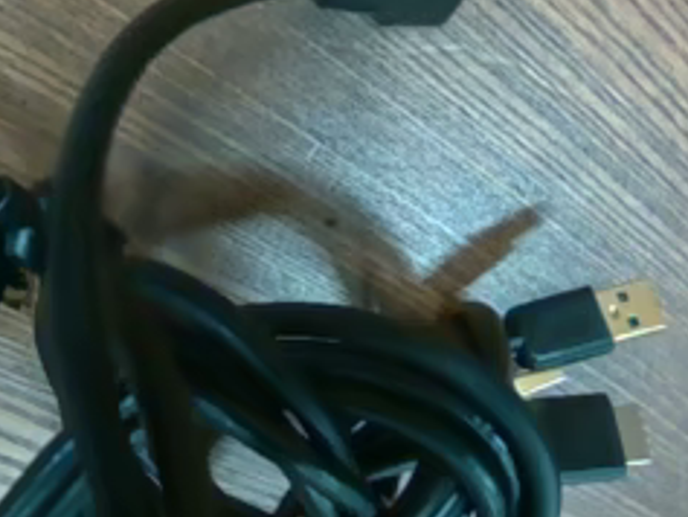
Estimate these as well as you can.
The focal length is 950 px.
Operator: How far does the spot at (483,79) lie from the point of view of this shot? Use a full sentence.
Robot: The spot at (483,79) sits 20.0 centimetres from the camera.
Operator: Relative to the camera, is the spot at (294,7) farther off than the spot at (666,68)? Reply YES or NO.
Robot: NO
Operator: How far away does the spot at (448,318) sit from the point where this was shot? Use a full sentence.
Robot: The camera sees the spot at (448,318) at a depth of 22.1 centimetres.
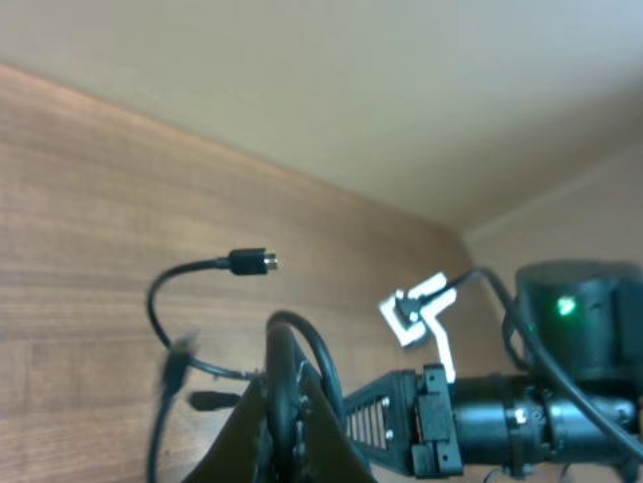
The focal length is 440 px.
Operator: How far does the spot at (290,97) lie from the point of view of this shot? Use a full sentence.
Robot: The spot at (290,97) sits 55.4 centimetres from the camera.
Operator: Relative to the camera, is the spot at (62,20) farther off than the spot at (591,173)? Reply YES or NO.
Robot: NO
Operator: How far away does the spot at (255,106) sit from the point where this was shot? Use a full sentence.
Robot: The camera sees the spot at (255,106) at a depth of 54.9 centimetres.
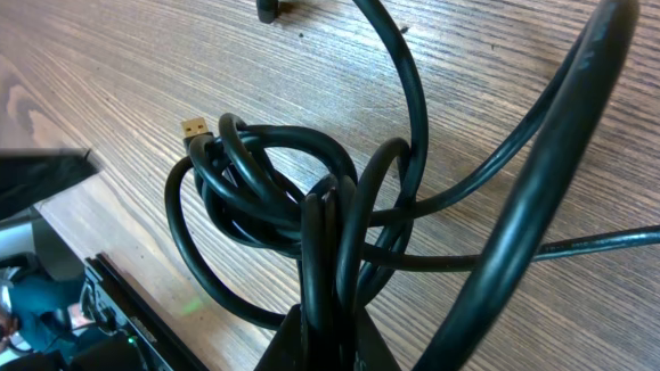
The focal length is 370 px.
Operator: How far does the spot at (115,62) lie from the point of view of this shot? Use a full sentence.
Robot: The spot at (115,62) sits 33.8 centimetres from the camera.
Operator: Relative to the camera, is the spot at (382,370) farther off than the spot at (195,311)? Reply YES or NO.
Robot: NO
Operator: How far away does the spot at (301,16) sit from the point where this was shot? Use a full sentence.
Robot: The camera sees the spot at (301,16) at a depth of 20.6 centimetres.
